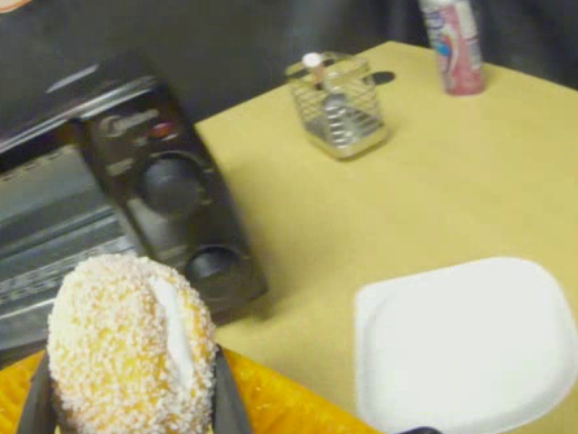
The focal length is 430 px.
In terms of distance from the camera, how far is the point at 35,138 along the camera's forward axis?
189mm

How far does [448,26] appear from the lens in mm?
436

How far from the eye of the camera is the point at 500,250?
30.6 cm

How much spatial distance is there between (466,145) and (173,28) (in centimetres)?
48.7

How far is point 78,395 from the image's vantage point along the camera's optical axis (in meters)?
0.102

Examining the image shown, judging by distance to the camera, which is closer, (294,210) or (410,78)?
(294,210)

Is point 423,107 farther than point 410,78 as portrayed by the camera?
No

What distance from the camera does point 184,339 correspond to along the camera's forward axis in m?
0.120

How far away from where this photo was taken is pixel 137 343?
110 mm

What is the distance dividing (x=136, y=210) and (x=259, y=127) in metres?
0.411

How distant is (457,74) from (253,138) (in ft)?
0.979

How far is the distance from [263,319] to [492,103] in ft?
1.341

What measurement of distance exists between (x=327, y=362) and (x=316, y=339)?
0.077 ft

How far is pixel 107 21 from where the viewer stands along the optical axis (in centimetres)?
56.2

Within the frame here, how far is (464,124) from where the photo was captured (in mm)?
462

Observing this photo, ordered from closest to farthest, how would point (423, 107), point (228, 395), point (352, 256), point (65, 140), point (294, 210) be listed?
1. point (228, 395)
2. point (65, 140)
3. point (352, 256)
4. point (294, 210)
5. point (423, 107)

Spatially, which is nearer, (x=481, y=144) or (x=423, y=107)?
(x=481, y=144)

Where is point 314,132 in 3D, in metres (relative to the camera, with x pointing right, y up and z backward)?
(0.032, 0.108, -0.481)

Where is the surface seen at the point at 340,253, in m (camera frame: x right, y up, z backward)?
(0.044, -0.034, -0.355)

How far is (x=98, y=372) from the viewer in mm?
104

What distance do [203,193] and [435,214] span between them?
22.5cm

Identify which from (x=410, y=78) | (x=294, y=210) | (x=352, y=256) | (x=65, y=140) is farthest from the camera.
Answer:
(x=410, y=78)

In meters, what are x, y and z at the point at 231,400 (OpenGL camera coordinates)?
(-0.012, -0.057, -0.107)
